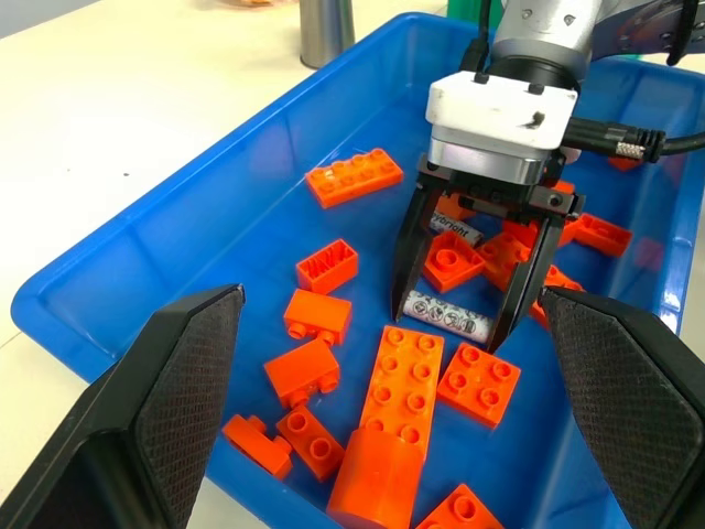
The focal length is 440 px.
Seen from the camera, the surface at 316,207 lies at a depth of 28.4 cm.
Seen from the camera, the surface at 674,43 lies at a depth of 18.5 cm.
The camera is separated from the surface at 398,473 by 15.6 cm.
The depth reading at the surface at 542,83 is 18.7 cm.
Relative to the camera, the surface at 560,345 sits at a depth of 9.4 cm.
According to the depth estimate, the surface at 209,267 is 25.1 cm from the camera.
